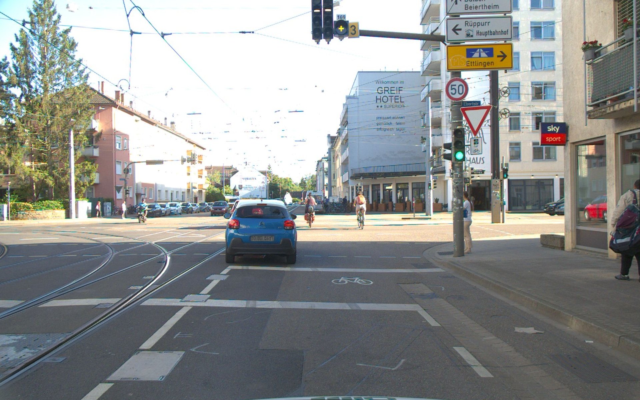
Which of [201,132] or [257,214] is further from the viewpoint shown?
[201,132]

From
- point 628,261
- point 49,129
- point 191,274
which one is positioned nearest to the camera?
point 628,261

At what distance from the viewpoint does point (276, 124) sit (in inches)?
1186

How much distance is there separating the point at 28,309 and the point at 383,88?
2357 inches

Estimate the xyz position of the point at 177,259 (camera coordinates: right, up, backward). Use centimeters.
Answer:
(-379, -153, -1380)

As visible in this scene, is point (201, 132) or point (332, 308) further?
point (201, 132)

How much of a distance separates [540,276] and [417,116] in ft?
186

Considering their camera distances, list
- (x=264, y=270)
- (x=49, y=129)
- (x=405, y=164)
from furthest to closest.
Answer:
(x=405, y=164) > (x=49, y=129) > (x=264, y=270)

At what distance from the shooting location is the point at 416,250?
16432 mm

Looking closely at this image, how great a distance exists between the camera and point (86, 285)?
31.7 feet

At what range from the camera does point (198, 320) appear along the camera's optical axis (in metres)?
6.88

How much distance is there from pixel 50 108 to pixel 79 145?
11.9 m

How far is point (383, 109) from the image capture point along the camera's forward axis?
64.7 m

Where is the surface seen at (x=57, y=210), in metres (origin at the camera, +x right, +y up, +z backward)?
(-25.03, -1.23, -50.23)

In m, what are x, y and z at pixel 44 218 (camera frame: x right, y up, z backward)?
(-25.80, -1.91, -49.40)

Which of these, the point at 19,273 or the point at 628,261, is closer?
the point at 628,261

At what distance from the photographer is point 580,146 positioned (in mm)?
13552

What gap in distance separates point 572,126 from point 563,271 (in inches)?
195

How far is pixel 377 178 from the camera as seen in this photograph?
195ft

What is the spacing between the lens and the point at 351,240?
19791 mm

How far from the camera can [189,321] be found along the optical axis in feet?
22.5

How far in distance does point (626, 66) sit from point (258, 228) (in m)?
8.09

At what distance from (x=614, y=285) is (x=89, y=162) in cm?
5418
